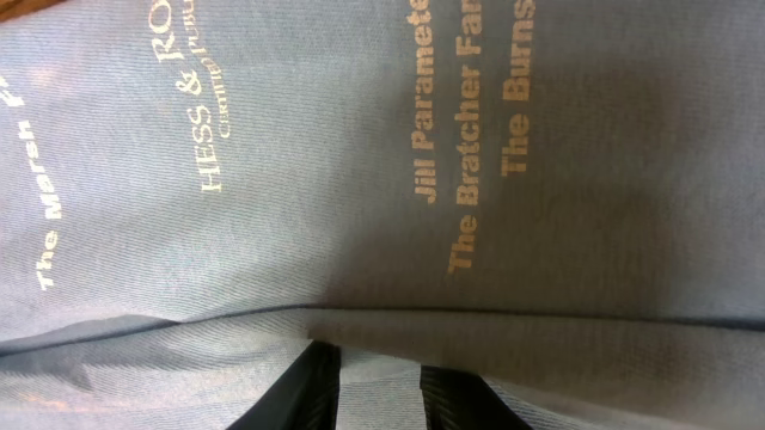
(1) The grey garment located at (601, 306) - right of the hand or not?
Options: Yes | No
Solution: Yes
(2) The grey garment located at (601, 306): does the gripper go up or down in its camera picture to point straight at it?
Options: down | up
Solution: up
